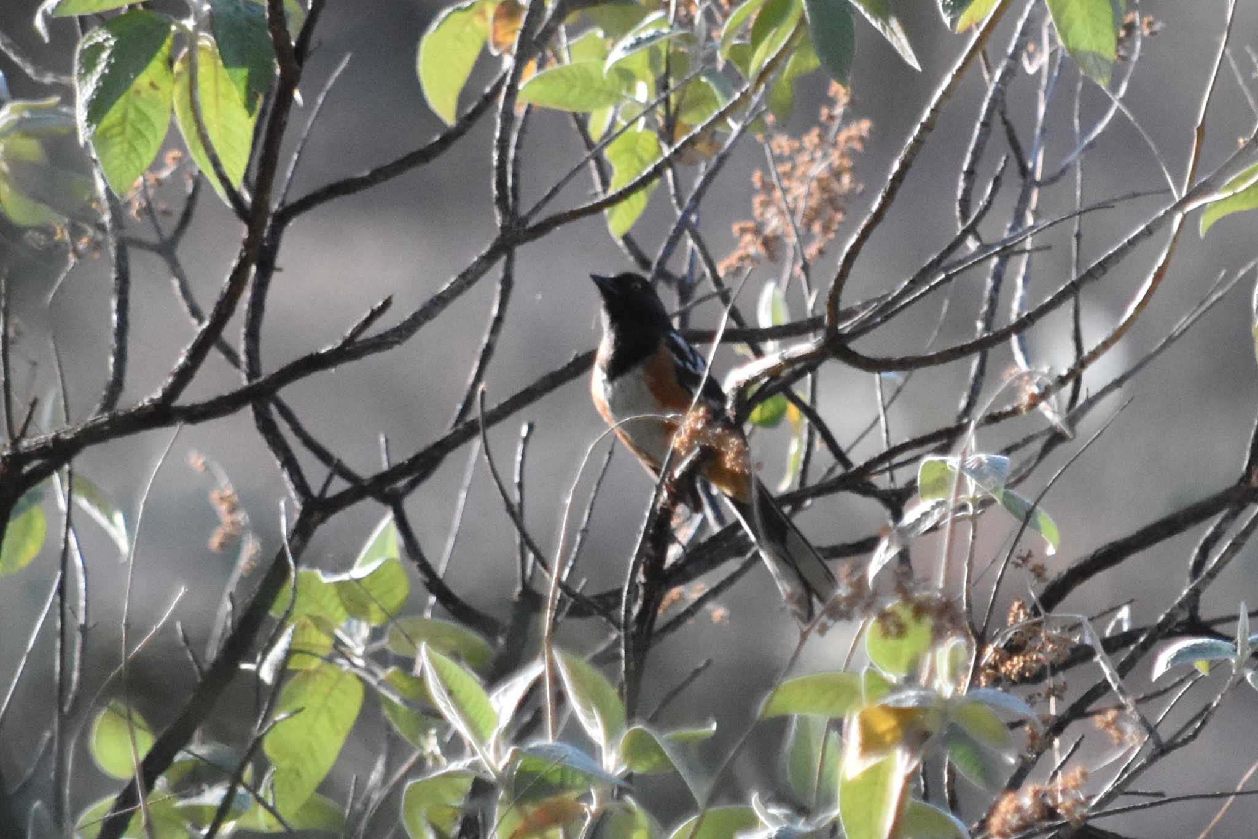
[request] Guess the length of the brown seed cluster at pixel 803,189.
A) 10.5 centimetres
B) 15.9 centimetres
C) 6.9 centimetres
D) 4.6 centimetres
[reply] A)
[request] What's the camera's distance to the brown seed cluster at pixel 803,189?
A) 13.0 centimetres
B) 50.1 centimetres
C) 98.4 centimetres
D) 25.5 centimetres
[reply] C)
